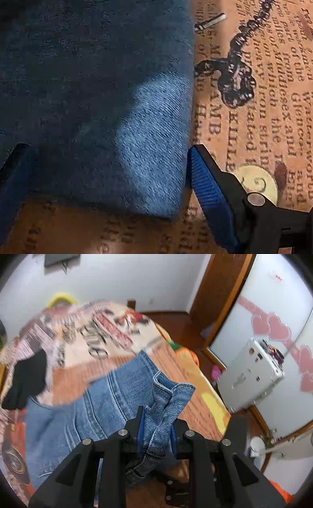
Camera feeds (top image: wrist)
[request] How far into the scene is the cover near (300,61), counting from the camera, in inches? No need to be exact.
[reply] Around 6 in.
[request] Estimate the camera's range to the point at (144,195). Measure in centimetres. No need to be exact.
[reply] Approximately 10 cm.
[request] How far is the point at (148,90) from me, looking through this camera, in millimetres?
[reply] Depth: 115 mm.
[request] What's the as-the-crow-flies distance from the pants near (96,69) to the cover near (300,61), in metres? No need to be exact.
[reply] I'd say 0.14 m.
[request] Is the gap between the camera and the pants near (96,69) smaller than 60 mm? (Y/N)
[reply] N
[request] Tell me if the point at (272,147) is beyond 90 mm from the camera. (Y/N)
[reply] Y
